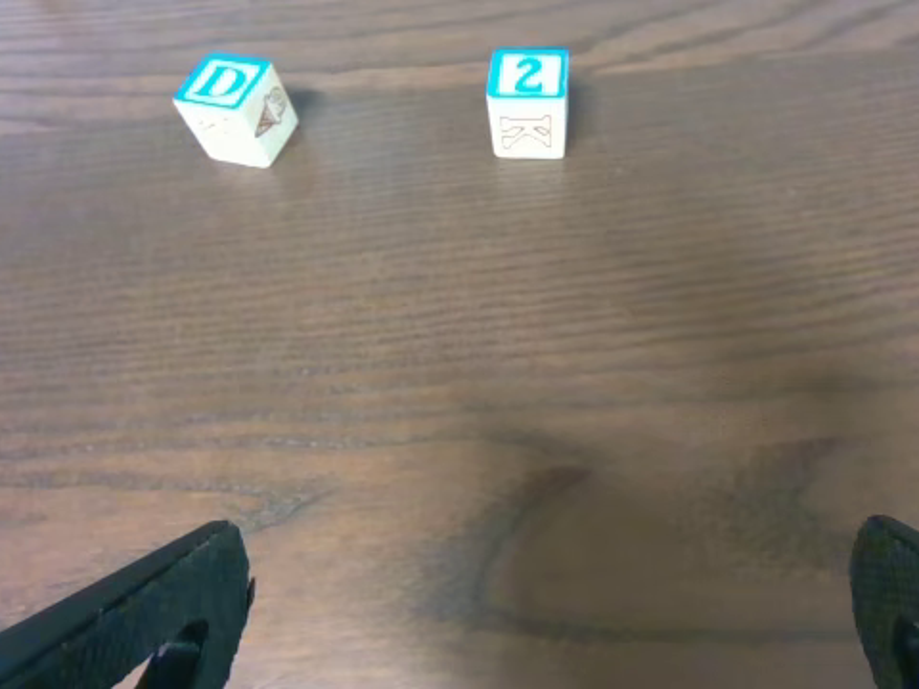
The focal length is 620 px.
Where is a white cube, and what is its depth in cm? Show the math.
Pixel: (232, 102)
Edges: (197, 136), (280, 84)
Size in the image = √((280 − 197)² + (136 − 84)²) = 98 px
Physical size ≈ 4.0 cm
Distance from the camera = focal length × physical size ÷ size in the image = 620 × 4.0 ÷ 98 = 25.3 cm
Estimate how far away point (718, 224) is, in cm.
23.7
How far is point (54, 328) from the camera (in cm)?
22.5
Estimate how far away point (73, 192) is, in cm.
25.8
